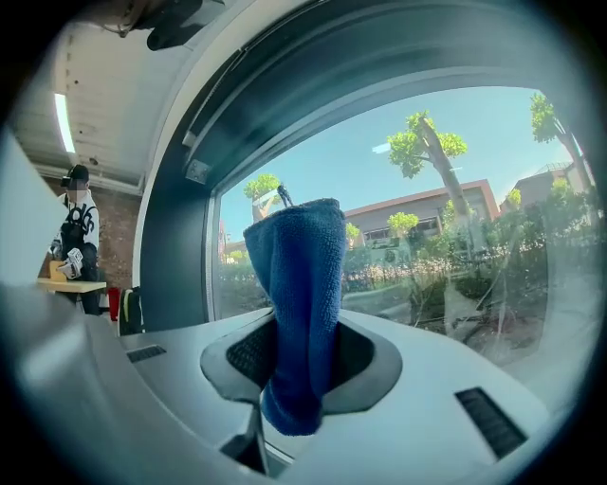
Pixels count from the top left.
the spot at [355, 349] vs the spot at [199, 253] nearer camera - the spot at [355, 349]
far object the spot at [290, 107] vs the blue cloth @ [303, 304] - the spot at [290, 107]
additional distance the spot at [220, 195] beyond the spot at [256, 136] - 4.1 inches
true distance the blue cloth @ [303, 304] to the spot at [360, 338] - 1.4 inches
